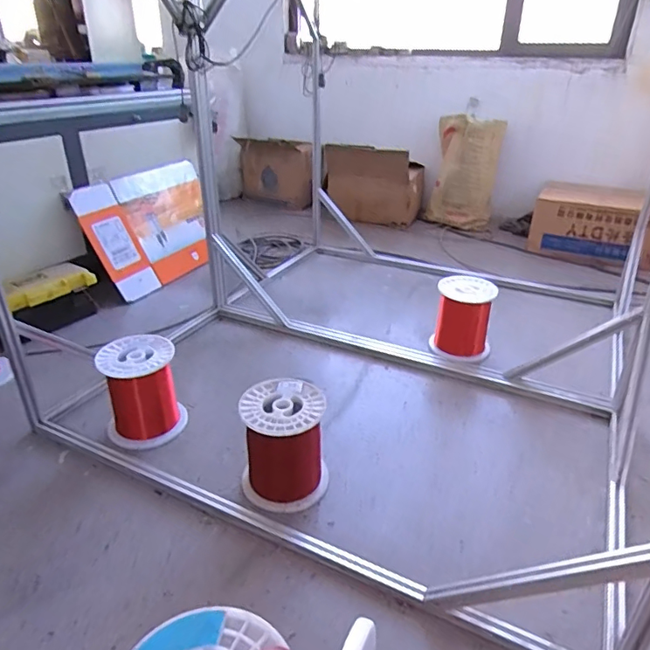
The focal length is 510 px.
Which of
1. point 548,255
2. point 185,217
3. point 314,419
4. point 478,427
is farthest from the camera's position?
point 548,255

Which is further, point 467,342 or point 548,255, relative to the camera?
point 548,255

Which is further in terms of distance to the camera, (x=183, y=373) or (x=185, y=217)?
(x=185, y=217)

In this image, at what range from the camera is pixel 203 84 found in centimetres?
164.5

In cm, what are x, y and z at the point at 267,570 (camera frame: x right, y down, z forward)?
(-11.6, 49.5, 103.5)

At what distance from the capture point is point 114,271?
80.56 inches

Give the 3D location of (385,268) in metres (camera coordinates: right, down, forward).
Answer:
(0.285, -0.264, 2.402)

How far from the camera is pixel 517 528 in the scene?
3.828ft

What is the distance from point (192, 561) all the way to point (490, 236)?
7.634 feet

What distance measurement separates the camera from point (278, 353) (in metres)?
1.746

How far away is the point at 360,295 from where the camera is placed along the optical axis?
2.220 meters

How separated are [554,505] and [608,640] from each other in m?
0.338

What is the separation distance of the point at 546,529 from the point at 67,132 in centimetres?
207.3

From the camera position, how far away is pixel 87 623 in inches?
37.61

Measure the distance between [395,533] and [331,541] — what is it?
0.483 feet

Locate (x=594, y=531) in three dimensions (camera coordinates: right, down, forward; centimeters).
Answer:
(60.0, 46.0, 114.0)

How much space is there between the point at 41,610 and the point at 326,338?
3.669 feet

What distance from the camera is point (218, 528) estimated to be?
1143mm

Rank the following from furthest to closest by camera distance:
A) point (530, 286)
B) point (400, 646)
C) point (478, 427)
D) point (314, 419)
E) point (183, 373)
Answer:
point (530, 286) > point (183, 373) > point (478, 427) > point (314, 419) > point (400, 646)

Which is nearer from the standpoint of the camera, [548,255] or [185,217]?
[185,217]

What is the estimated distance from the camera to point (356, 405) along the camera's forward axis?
1514 millimetres

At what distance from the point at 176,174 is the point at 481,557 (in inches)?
79.19

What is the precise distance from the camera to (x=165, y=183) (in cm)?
231.4
